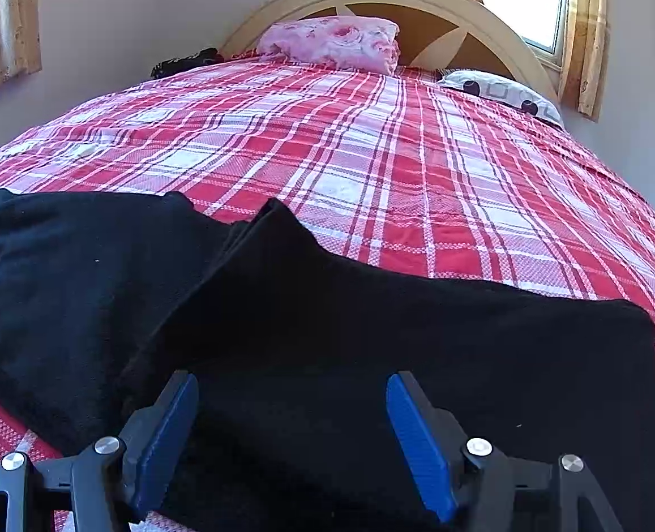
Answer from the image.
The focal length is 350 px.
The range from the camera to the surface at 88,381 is twelve centimetres.
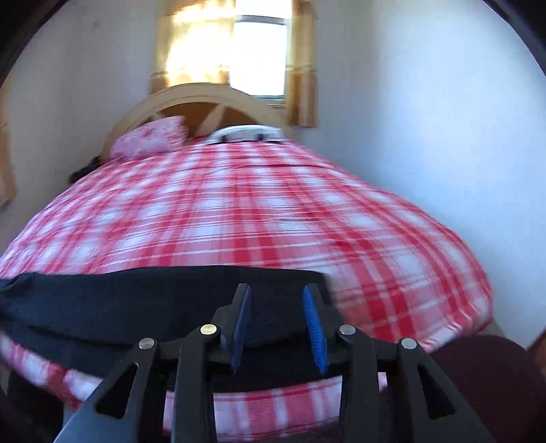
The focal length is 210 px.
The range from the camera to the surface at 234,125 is one hundred sixty-three centimetres.
